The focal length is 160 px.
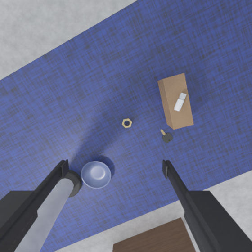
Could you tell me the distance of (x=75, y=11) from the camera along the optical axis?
1217mm

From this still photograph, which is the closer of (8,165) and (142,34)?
(142,34)

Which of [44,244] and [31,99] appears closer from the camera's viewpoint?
[31,99]

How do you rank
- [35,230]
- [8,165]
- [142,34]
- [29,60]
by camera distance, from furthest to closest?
[29,60] > [8,165] > [142,34] > [35,230]

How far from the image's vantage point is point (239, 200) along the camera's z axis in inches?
60.50

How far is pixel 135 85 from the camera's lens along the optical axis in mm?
440

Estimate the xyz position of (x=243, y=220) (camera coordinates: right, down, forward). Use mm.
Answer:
(1195, 961, 1584)

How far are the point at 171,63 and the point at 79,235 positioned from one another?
640 mm

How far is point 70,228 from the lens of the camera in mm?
546

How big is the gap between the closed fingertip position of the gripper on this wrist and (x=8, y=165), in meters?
0.495

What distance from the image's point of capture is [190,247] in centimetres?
128.9

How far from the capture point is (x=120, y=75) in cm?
43.5

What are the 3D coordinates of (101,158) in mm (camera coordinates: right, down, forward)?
(-77, 101, 488)

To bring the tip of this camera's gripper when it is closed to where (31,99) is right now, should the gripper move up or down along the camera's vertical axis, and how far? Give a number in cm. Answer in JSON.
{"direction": "up", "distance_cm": 11.9}

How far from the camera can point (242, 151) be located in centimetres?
47.4

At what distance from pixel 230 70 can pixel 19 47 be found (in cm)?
152.4

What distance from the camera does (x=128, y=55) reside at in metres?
0.423

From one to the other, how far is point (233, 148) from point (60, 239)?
0.660 metres

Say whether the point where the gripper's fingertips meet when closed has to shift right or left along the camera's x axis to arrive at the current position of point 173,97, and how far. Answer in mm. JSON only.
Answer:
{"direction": "right", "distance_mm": 127}

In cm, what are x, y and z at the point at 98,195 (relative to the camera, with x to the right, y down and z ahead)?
(-9.0, 22.9, 51.6)

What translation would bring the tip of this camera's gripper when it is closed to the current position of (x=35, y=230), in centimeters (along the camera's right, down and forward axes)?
(-15.9, 15.1, 11.5)

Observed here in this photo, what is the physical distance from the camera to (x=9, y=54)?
1.292 metres

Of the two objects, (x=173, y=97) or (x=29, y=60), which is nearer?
(x=173, y=97)

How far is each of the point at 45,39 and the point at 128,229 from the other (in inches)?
76.69

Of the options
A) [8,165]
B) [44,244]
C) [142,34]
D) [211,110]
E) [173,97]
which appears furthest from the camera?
[44,244]

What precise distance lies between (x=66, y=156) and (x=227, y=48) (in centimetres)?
55.5

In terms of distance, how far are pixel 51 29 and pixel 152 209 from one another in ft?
4.756
